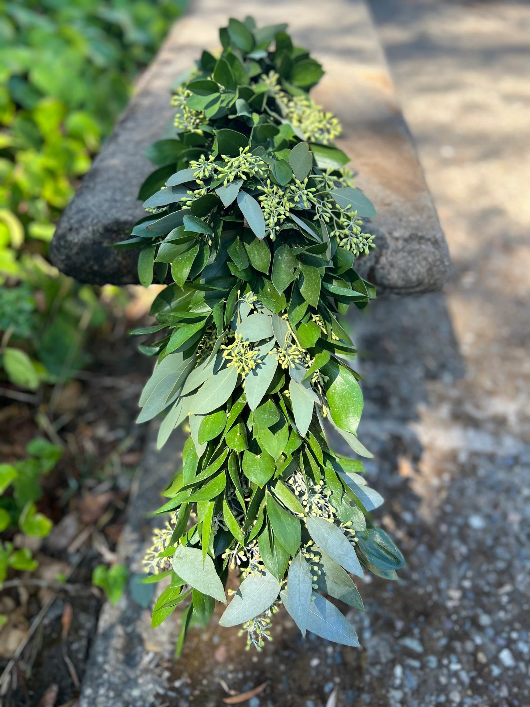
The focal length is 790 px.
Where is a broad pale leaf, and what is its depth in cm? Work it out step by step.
Position in the image: (299, 591)
Edge pixels: (299, 552), (302, 635)
Size in pixels = √((302 - 299)² + (635 - 552)²) = 83 px
True size ≈ 7.7 cm
Depth = focal length × true size / size in pixels = 790 × 7.7 / 83 = 73.3 cm
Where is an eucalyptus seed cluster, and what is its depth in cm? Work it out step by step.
Position in the image: (303, 112)
Edge pixels: (260, 76), (333, 138)
Size in pixels = √((333 - 260)² + (138 - 76)²) = 96 px
True size ≈ 11.9 cm
Depth = focal length × true size / size in pixels = 790 × 11.9 / 96 = 97.9 cm
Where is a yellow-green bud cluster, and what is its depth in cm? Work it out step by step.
Position in the image: (186, 112)
Edge pixels: (176, 89), (195, 130)
Size in pixels = √((195 - 176)² + (130 - 89)²) = 45 px
True size ≈ 5.2 cm
Depth = focal length × true size / size in pixels = 790 × 5.2 / 45 = 91.3 cm
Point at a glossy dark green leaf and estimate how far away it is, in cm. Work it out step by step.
Position in the image: (343, 397)
Edge pixels: (333, 361), (353, 433)
Size in pixels = √((353 - 333)² + (433 - 361)²) = 75 px
True size ≈ 7.2 cm
Depth = focal length × true size / size in pixels = 790 × 7.2 / 75 = 75.8 cm
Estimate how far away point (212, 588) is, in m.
0.746
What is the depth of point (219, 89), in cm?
91.4
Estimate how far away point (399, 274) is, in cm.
95.2
